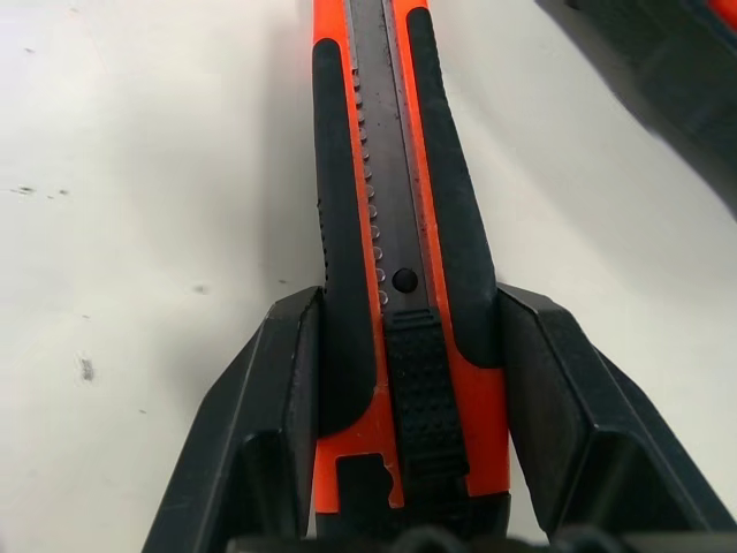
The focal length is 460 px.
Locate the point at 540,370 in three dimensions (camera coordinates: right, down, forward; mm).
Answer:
(27, 14, 70)

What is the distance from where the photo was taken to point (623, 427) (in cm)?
6.0

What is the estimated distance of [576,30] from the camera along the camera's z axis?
0.128m

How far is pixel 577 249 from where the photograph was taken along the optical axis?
107 mm

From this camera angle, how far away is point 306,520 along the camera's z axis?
0.073m

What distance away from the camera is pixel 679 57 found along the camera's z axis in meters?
0.107

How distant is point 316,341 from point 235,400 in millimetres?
22

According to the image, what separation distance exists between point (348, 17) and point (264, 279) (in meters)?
0.070

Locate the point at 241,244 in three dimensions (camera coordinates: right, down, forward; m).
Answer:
(-0.029, -0.008, 0.103)

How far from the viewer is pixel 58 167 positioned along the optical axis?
0.112m

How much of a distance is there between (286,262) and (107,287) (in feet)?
0.139

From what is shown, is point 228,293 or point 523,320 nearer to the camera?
point 523,320

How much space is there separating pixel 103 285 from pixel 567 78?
0.130 meters

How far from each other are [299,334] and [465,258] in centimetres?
3.7

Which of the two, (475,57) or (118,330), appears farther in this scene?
(475,57)

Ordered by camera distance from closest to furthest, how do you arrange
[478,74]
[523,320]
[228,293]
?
[523,320] < [228,293] < [478,74]

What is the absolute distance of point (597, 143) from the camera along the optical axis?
0.118 meters

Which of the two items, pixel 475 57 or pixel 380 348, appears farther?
pixel 475 57

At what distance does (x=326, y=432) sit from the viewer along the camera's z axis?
8.2 cm

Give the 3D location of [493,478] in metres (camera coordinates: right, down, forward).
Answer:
(0.022, 0.036, 0.080)

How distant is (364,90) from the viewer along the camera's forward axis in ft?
0.351

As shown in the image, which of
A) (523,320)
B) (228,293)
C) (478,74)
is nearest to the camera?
(523,320)

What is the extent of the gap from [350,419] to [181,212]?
64 mm
